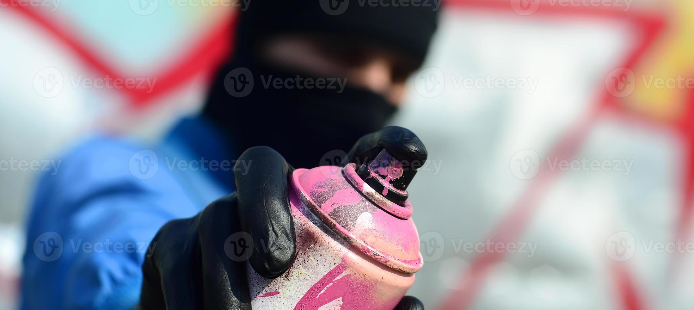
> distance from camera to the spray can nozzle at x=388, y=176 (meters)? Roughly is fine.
Depth: 0.20 meters.
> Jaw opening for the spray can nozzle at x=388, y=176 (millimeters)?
It measures about 19 millimeters.
